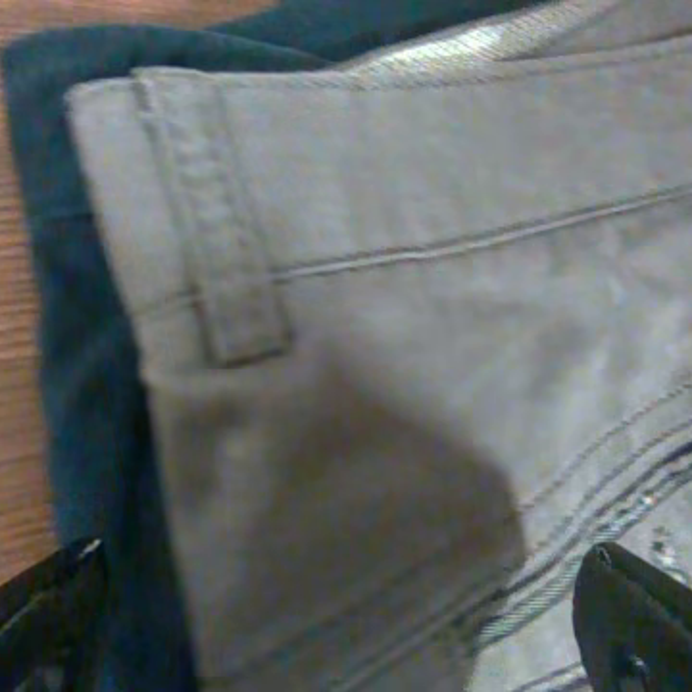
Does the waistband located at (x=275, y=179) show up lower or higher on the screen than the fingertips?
higher
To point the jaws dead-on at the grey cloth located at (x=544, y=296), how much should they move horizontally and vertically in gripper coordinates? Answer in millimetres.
39mm right / 29mm up
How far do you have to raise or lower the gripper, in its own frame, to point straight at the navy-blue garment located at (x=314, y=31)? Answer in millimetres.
78mm up
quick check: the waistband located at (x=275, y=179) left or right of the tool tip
left
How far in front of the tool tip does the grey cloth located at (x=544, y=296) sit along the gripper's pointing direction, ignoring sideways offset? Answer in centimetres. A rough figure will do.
4cm
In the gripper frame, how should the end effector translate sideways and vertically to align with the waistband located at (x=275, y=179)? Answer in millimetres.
11mm left / 53mm up
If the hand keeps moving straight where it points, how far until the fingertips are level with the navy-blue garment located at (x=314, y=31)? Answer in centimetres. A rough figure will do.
10cm
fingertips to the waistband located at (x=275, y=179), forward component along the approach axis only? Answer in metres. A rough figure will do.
0.03m
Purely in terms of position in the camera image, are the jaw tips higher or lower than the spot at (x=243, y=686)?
higher
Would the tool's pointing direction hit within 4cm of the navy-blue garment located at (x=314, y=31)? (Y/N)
N
